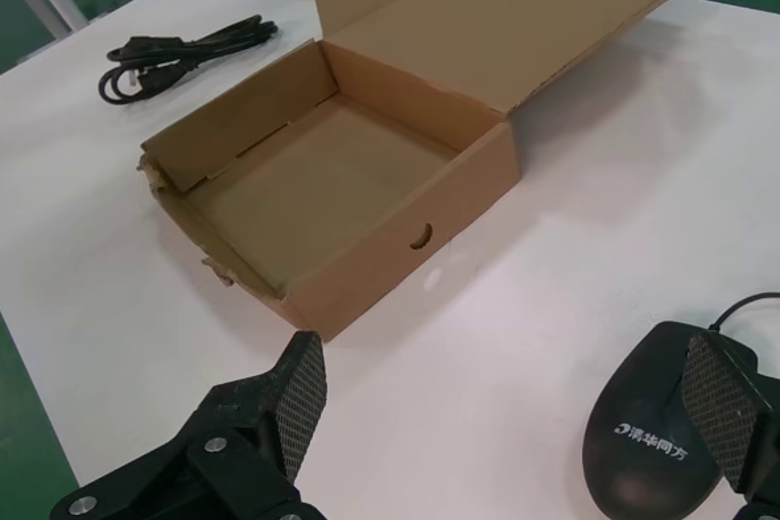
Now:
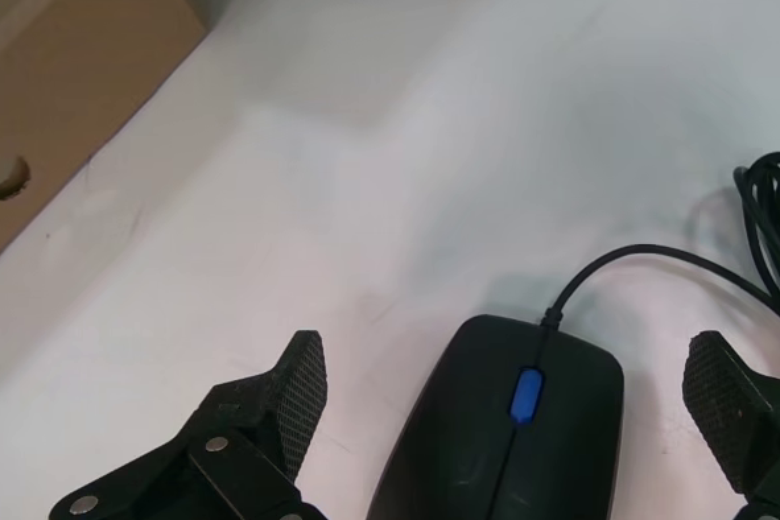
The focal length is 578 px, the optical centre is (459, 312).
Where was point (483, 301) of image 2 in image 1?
[676, 318]
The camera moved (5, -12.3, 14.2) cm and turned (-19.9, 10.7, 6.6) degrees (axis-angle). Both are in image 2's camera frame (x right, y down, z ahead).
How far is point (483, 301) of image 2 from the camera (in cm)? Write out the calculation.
In image 1: (676, 318)
Lens distortion: small
Corrected for the turn = (676, 318) rotated by (19.9, -10.7, -6.6) degrees = (556, 95)
Disparity in y = 95 - 301 = -206 px
Pixels from centre = 95 - 312 = -217 px
Depth = (focal length * move down - pixels from centre * move ahead) / disparity = (578 * (-12.3) - (-217) * 14.2) / (-206) = (-7109.4 - (-3081.4)) / (-206) = -4028 / (-206) = 19.6 cm
